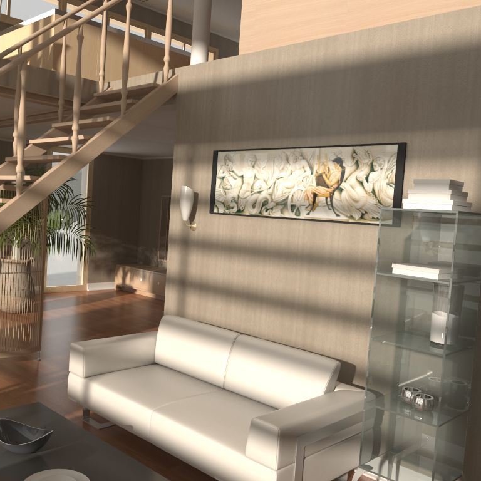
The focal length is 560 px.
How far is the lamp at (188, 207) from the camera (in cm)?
443.4
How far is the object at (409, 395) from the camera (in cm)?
275.6
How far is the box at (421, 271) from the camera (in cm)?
266.3
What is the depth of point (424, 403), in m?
2.627
